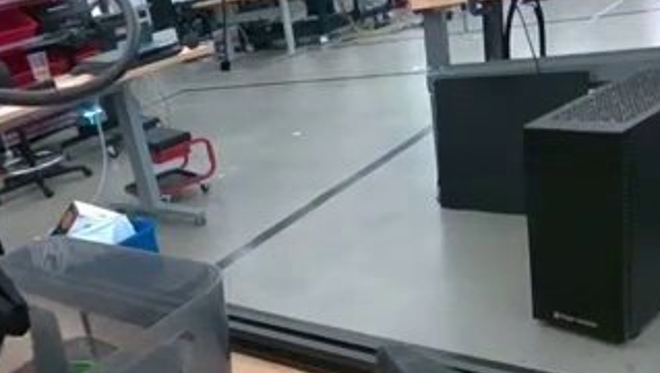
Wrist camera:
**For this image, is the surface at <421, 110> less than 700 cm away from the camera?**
yes

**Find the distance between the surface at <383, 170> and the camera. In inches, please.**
131.2

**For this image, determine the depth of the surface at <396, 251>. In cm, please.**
248.2

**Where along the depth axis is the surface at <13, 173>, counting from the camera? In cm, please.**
398.6

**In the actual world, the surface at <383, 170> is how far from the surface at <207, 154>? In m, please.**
1.032

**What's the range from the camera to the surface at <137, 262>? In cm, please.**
40.7

